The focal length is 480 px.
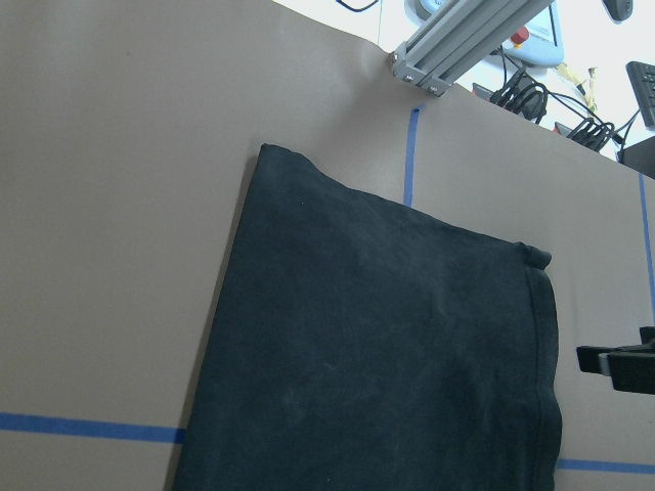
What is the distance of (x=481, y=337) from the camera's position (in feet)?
1.532

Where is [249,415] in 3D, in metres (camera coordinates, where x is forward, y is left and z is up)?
(0.351, 0.058, -0.124)

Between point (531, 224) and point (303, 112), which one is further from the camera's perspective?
point (531, 224)

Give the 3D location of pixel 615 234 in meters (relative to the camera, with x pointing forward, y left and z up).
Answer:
(0.613, -0.371, 0.018)

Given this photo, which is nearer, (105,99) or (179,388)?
(179,388)

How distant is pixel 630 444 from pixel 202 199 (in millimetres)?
540

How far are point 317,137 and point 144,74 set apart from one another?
0.506 feet

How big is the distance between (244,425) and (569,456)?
1.163 ft

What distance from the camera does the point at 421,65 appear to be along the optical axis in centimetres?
51.3

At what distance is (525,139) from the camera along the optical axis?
57.6cm

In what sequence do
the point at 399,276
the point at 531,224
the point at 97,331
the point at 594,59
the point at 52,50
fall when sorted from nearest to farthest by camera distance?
the point at 97,331 → the point at 52,50 → the point at 399,276 → the point at 531,224 → the point at 594,59

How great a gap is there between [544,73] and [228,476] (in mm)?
784

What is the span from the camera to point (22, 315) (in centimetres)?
30.7

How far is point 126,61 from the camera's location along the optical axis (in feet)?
1.232

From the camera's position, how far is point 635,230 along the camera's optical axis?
2.085ft

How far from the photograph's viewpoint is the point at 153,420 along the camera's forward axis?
0.327 metres

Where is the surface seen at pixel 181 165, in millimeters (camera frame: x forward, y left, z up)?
(377, 116, 66)

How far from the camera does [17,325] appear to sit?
0.999ft

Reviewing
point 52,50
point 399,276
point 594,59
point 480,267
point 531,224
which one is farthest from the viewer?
point 594,59

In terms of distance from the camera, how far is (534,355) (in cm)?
49.4

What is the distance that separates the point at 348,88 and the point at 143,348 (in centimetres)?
30.5

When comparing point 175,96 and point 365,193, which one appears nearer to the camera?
point 175,96

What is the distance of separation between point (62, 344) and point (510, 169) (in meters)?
0.479
